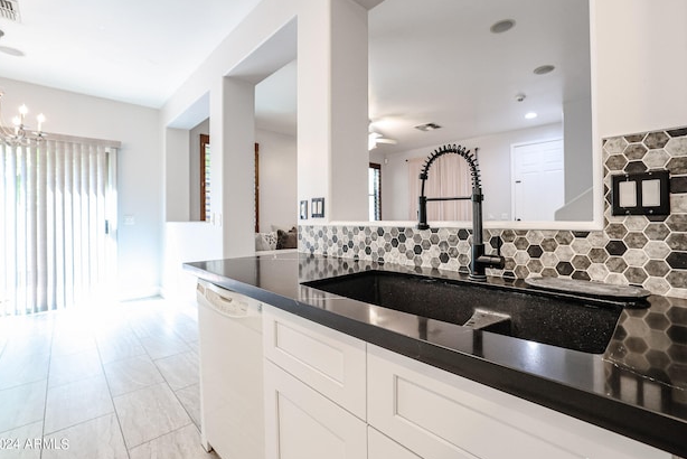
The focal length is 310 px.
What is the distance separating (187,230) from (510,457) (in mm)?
3784

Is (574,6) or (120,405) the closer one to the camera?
(120,405)

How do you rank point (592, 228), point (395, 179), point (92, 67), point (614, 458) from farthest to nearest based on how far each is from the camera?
1. point (395, 179)
2. point (92, 67)
3. point (592, 228)
4. point (614, 458)

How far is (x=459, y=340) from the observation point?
0.55 m

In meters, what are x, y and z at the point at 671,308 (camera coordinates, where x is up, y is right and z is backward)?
(-0.18, 0.73, -0.69)

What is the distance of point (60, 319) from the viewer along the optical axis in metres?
3.61

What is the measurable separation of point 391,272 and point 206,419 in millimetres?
1180

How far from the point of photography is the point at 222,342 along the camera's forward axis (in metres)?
1.35

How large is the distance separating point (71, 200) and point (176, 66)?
224 cm

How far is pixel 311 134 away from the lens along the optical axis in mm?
1817

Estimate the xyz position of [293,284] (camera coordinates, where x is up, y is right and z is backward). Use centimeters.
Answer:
(-18, -16, -104)

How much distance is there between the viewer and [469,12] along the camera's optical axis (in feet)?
7.97

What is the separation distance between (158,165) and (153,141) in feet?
1.13

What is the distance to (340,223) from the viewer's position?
1.66 metres

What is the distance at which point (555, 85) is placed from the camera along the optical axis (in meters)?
3.76

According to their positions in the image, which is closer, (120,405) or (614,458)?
(614,458)

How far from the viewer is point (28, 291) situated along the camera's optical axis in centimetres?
371

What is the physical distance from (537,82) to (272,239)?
404 cm

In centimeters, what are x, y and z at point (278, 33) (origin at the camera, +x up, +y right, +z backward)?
(135, -45, -213)

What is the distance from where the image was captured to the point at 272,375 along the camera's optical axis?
103 cm

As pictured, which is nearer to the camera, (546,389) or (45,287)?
(546,389)

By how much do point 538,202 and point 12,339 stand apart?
23.8 feet

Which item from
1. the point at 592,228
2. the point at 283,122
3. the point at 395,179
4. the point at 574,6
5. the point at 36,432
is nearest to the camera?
the point at 592,228
